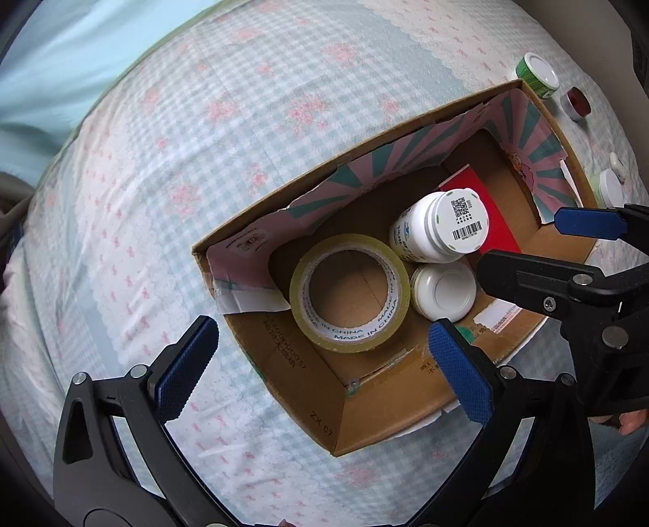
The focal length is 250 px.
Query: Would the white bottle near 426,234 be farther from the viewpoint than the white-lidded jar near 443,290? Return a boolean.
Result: False
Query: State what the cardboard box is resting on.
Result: A patterned bed cover
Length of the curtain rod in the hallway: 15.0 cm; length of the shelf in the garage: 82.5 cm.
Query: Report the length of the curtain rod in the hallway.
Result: The curtain rod in the hallway is 15.0 cm long.
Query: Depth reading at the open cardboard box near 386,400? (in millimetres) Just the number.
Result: 155
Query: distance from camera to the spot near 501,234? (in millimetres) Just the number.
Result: 175
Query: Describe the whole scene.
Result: An open cardboard box sits on a bed covered with pale fabric in a floral and checked pattern. Inside it are a roll of tape, white-lidded containers and a flat red item, while a few more small containers lie outside near the top right. Black gripper jaws with blue pads reach in from the edges of the view.
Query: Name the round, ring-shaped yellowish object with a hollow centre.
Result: A roll of packing tape
